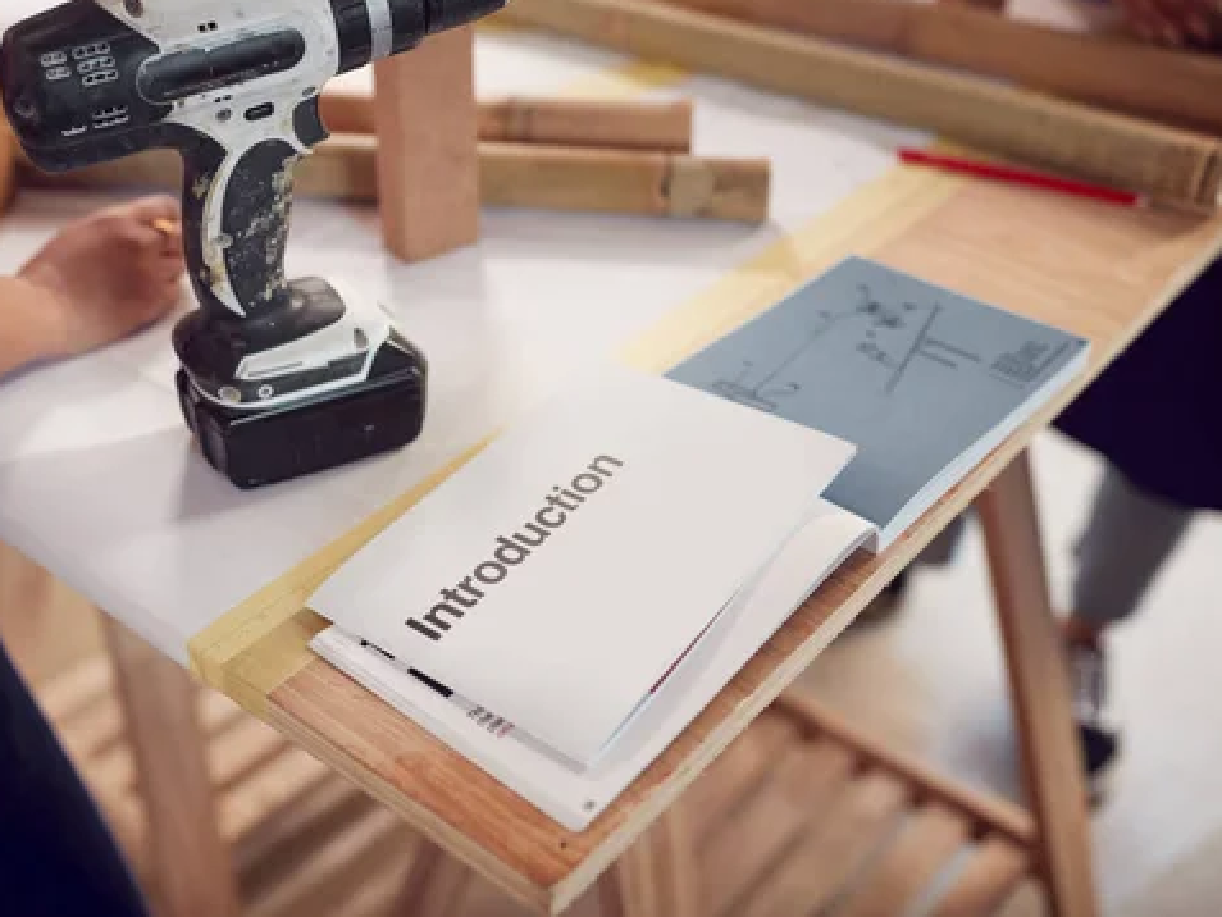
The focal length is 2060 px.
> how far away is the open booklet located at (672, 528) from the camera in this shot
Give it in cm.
About 94.0cm
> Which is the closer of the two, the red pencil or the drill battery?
The drill battery
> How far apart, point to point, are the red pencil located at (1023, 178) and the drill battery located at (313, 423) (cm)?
About 49.9cm
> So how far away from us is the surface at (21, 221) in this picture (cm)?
About 121.9cm
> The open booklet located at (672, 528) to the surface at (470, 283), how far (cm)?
About 27.1cm
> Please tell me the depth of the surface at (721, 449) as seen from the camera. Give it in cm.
About 98.3cm
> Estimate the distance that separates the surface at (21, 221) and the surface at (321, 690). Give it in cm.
About 45.2cm
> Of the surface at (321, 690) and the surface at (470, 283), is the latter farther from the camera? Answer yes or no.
Yes
